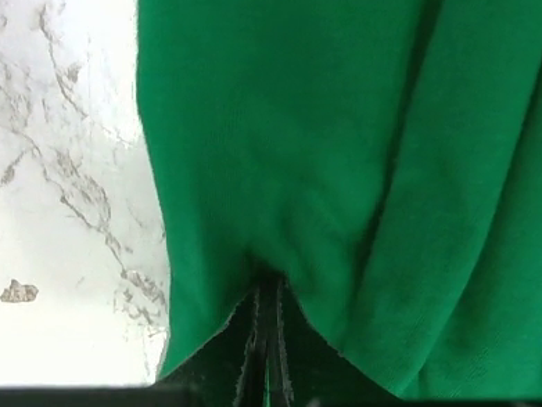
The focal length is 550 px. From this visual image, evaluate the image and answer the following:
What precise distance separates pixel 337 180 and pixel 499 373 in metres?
0.073

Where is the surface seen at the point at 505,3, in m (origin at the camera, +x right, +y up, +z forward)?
(0.050, 0.043, 0.117)

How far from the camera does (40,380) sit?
16.5 cm

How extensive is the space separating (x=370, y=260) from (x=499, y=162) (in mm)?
40

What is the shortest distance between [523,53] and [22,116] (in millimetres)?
115

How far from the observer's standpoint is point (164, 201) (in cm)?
13.7

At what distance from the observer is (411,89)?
127 mm

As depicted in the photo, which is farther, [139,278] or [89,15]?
[139,278]

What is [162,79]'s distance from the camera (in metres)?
0.124

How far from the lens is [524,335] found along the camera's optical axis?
146mm

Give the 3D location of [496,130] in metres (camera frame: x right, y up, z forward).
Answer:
(0.052, 0.017, 0.126)

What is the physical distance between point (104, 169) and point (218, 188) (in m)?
0.029

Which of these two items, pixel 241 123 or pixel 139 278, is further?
pixel 139 278

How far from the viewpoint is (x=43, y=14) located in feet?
0.390

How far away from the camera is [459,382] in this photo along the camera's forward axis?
0.501 feet

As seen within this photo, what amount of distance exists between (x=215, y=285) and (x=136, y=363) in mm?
43

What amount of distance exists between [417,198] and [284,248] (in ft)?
0.118

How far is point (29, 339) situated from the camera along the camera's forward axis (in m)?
0.158

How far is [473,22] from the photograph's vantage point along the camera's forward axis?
11.9cm

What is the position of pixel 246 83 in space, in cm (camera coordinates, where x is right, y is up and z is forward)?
(-0.6, 2.7, 12.6)
